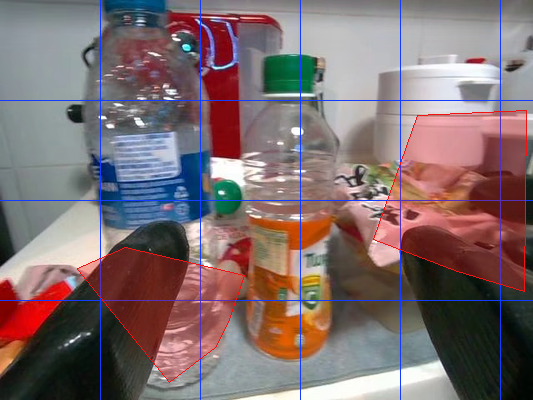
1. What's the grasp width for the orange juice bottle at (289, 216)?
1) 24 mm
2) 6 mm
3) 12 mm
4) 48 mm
4
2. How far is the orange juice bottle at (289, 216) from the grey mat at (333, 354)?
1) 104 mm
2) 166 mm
1
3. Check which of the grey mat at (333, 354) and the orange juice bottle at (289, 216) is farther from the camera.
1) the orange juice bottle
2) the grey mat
2
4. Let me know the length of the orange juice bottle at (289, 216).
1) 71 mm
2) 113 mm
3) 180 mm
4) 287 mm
3
